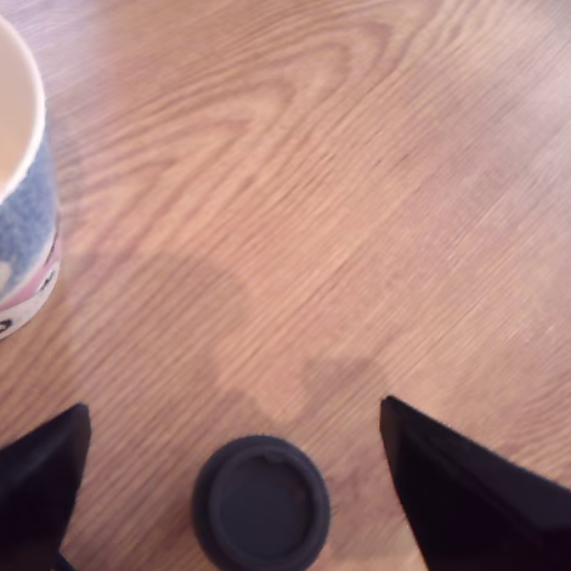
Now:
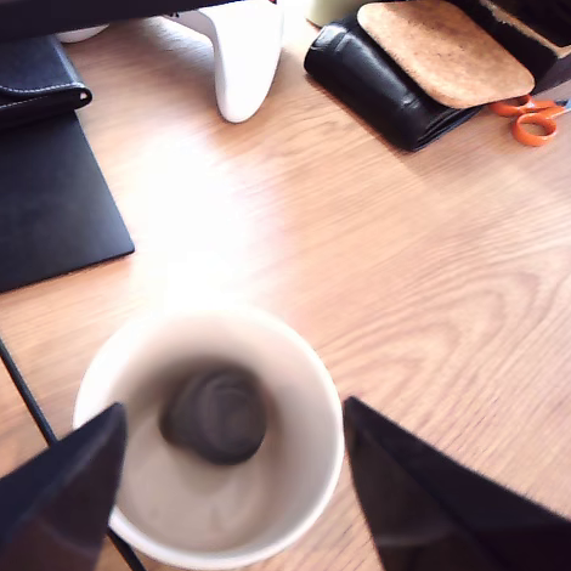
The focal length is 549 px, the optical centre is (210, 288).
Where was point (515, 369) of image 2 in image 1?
[356, 125]
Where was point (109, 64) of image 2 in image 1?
out of view
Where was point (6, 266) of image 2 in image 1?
out of view
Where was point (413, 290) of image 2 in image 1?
[243, 47]
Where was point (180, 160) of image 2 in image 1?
out of view
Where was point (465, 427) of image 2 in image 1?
[294, 187]
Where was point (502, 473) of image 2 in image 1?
[331, 232]
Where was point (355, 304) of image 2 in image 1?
[171, 64]
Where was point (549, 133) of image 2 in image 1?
out of view
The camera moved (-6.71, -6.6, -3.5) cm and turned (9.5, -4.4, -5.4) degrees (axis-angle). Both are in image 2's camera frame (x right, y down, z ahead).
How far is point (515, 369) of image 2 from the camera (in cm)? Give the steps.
Same point in image 1: (356, 125)
Lens distortion: small
Without the rotation = (356, 125) rotated by (-9.5, 4.4, 5.4) degrees = (407, 234)
Shift in y = 234 - 369 = -135 px
Pixels from centre = 234 - 288 = -54 px
Depth = (focal length · move down - pixels from centre · move ahead) / shift = (549 · (-6.6) - (-54) · (-3.5)) / (-135) = (-3623.4 - 189) / (-135) = -3812.4 / (-135) = 28.2 cm
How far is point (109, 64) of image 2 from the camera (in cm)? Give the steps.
Same point in image 1: out of view, so can't triangulate
Depth by eye ≈ 36.9 cm
